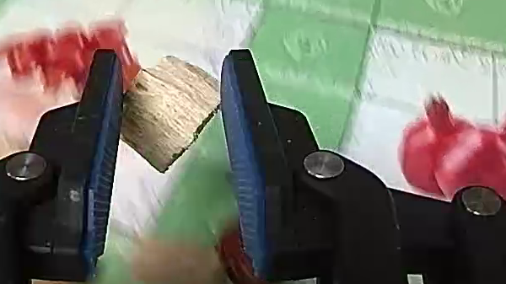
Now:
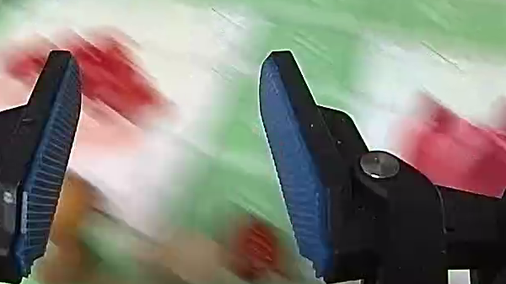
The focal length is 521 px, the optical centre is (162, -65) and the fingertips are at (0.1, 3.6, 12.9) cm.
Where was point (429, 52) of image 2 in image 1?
[431, 45]
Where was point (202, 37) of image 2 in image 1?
[205, 28]
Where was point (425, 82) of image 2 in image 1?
[425, 77]
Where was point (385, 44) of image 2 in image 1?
[387, 36]
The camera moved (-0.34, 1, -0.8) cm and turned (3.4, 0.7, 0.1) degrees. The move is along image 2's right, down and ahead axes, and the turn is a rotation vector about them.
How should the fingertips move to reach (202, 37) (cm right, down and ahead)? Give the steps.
In image 1: (205, 28)
Lens distortion: small
Corrected for the turn = (205, 28) rotated by (-3.4, -0.7, -0.1) degrees = (199, 60)
Shift in y = 60 - 37 = 23 px
Pixels from centre = 60 - (-65) = 125 px
Depth = (focal length * move down - pixels from centre * move ahead) / shift = (521 * 1 - 125 * (-0.8)) / 23 = (521 - (-100)) / 23 = 621 / 23 = 27.0 cm
Right of the camera = (x - centre x) * depth / focal length = (202 - 162) * 27.0 / 521 = 2.1 cm
Down from the camera = (y - centre y) * depth / focal length = (37 - (-65)) * 27.0 / 521 = 5.3 cm
Offset = (right, down, depth) - fingertips = (2.1, 5.3, 27.0) - (0.1, 3.6, 12.9) = (2.0, 1.7, 14.1) cm
Between the fingers? no
